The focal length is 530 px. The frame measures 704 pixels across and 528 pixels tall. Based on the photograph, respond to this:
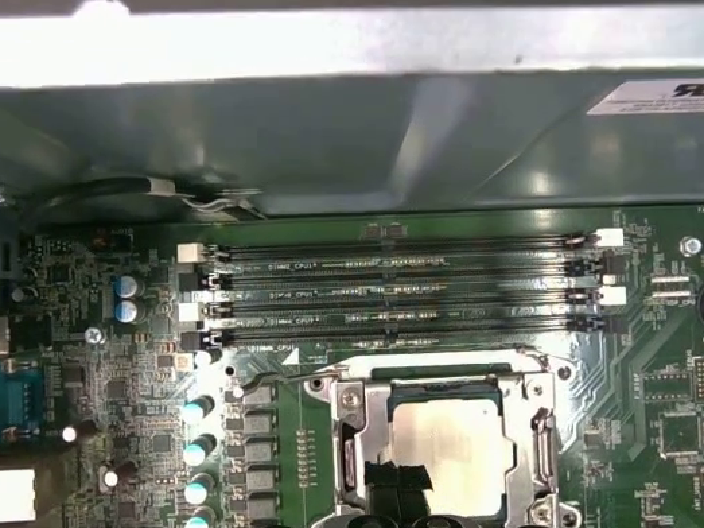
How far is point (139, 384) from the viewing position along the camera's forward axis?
0.665ft

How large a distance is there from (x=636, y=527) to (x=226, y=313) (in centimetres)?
17.9

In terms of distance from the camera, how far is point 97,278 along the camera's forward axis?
20.5 centimetres

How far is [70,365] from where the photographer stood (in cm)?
20.3

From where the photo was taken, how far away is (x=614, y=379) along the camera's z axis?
0.665 feet

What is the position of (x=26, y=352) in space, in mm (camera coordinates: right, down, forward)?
(-123, 33, 201)

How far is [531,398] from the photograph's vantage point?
19.6cm

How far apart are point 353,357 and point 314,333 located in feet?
0.057

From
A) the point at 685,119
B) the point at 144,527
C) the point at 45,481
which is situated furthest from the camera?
the point at 144,527

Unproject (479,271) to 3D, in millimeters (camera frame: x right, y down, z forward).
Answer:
(49, 3, 203)

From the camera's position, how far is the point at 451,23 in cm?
5.5

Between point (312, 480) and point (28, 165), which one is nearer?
point (28, 165)

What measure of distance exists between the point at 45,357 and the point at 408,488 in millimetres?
149

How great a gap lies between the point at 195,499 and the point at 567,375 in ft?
0.484

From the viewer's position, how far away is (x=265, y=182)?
17.0 cm

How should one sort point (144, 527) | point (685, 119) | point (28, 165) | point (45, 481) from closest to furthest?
point (685, 119) < point (28, 165) < point (45, 481) < point (144, 527)

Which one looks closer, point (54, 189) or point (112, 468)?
point (54, 189)

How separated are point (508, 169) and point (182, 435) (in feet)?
0.497

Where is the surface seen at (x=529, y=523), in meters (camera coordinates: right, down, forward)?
(0.067, 0.098, 0.194)

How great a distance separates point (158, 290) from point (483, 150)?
0.135 m

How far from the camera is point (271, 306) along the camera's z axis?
0.203 metres

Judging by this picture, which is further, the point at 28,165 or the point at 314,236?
the point at 314,236

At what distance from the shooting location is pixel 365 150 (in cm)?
13.5
